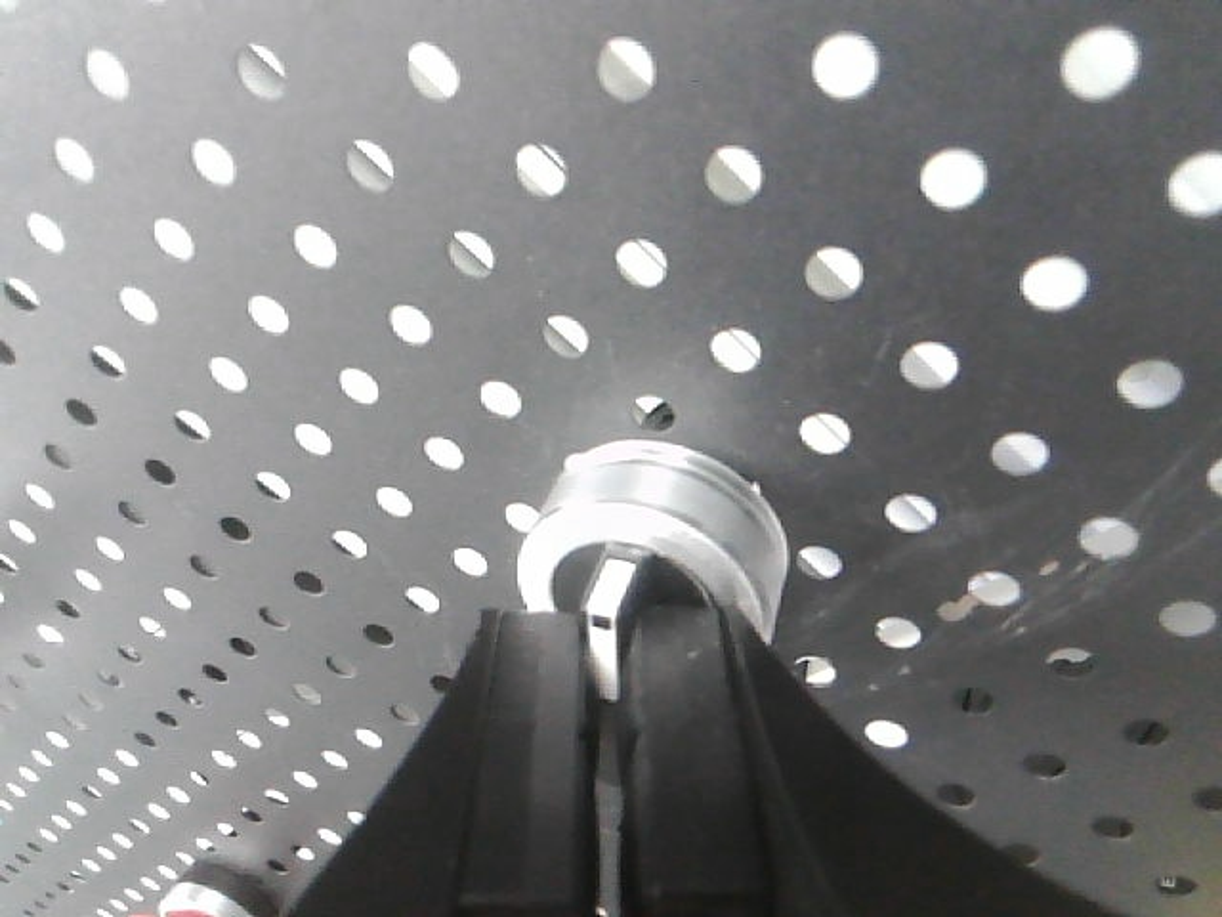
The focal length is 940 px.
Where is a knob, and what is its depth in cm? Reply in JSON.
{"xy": [650, 514], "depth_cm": 12.7}
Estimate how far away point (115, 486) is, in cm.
19.2
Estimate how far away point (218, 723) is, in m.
0.234
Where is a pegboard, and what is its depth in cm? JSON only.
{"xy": [915, 285], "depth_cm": 12.2}
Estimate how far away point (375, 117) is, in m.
0.131
